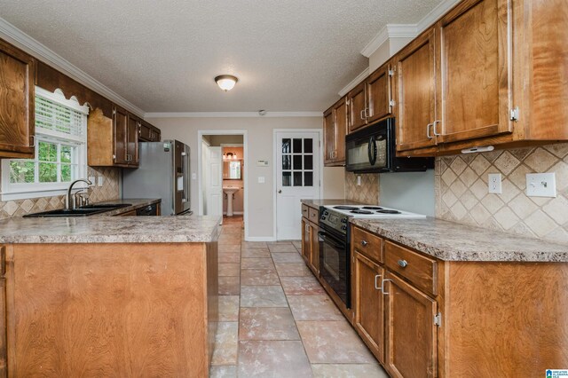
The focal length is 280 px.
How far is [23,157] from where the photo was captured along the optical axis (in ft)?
6.31

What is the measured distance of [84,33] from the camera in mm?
2352

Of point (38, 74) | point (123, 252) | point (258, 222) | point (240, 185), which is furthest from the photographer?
point (240, 185)

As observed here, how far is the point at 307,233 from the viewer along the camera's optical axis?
354cm

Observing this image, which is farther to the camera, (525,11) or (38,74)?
(38,74)

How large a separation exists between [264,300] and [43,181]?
2.44m

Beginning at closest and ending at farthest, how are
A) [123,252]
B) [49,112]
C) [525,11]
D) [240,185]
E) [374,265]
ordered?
[525,11], [123,252], [374,265], [49,112], [240,185]

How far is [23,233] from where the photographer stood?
1.46 meters

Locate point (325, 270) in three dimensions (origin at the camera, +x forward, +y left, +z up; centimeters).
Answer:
(272, -40, -78)

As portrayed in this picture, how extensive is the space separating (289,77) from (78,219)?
103 inches

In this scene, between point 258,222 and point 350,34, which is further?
point 258,222

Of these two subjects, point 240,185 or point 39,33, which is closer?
point 39,33

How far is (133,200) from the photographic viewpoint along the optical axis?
367cm

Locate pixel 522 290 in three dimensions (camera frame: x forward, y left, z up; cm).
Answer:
(111, -94, -40)

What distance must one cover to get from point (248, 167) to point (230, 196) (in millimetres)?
3379

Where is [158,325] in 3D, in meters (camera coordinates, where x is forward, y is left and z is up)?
(1.45, 0.65, -0.70)

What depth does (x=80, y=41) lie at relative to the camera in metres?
2.48

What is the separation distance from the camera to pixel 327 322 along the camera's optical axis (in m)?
2.29

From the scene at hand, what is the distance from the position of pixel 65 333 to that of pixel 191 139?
159 inches

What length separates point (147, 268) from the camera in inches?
56.7

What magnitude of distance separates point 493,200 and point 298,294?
1.89 metres

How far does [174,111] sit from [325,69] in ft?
9.73

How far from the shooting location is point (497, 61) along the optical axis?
1.19 m
